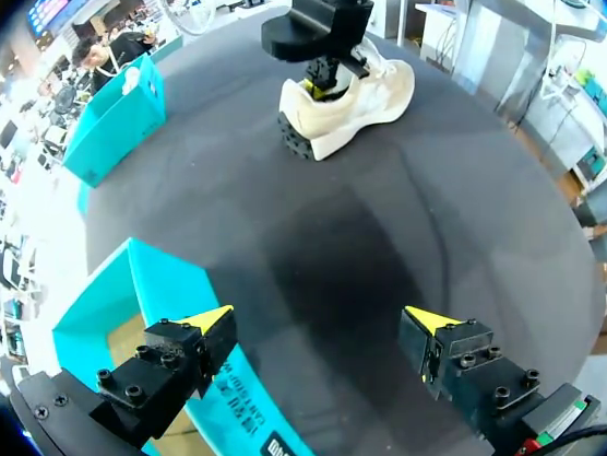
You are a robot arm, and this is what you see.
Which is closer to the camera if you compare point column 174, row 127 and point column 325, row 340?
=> point column 325, row 340
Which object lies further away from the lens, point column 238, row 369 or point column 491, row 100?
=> point column 491, row 100
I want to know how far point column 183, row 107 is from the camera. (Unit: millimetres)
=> 473
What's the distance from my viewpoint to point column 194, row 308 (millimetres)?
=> 227
